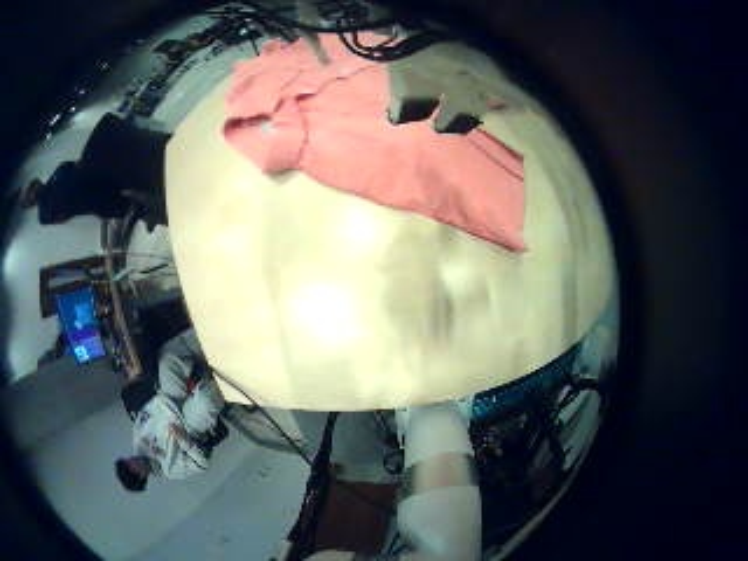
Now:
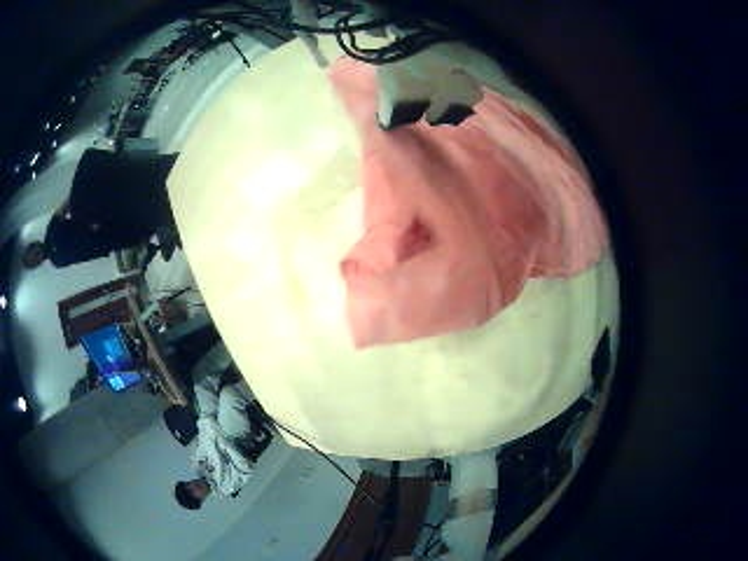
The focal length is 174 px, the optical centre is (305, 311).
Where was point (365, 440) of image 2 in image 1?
[296, 375]
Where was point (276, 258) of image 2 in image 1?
[231, 181]
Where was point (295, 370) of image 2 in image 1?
[231, 285]
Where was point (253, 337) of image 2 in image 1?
[202, 259]
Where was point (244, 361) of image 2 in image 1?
[191, 290]
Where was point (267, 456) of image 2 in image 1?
[225, 453]
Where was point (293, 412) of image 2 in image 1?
[227, 345]
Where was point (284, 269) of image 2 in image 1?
[234, 189]
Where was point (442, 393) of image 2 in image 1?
[367, 291]
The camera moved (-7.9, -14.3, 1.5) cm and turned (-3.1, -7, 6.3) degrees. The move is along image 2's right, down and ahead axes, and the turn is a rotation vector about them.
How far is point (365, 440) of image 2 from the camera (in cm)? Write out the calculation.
In image 1: (296, 375)
Lens distortion: too large to triangulate
Depth by eye ≈ 25.7 cm
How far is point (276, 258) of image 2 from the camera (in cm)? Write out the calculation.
In image 1: (231, 181)
Lens distortion: too large to triangulate
Depth by eye ≈ 21.9 cm
